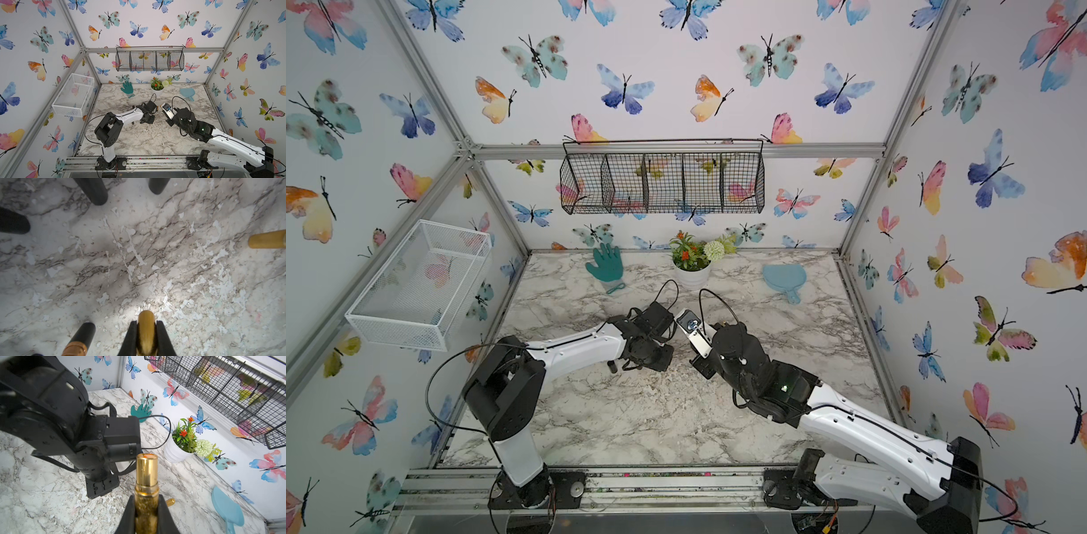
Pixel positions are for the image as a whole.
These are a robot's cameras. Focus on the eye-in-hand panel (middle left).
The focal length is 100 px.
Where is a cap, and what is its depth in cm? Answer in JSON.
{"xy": [146, 333], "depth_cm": 7.6}
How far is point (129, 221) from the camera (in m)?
0.11
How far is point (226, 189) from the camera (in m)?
0.12
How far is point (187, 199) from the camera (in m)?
0.12
